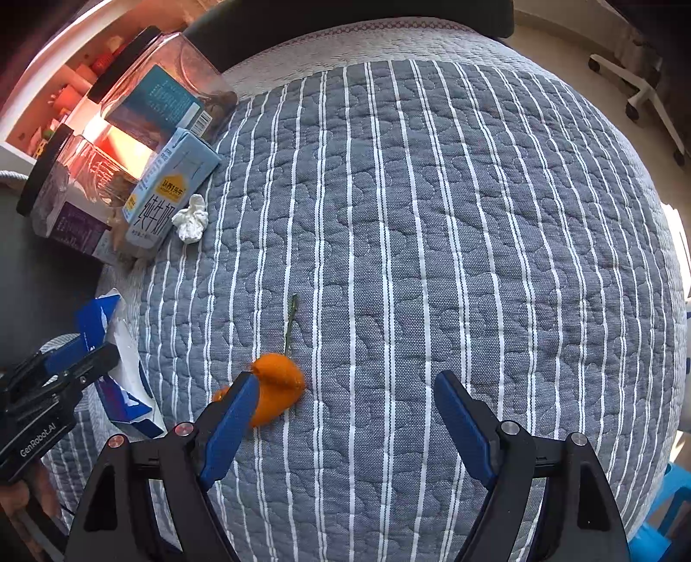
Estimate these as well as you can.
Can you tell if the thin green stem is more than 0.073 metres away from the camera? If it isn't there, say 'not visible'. Yes
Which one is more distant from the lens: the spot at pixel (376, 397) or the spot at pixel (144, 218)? That would be the spot at pixel (144, 218).
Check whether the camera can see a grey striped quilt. Yes
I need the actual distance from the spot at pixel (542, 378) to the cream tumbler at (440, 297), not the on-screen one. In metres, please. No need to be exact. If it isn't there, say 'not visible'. not visible
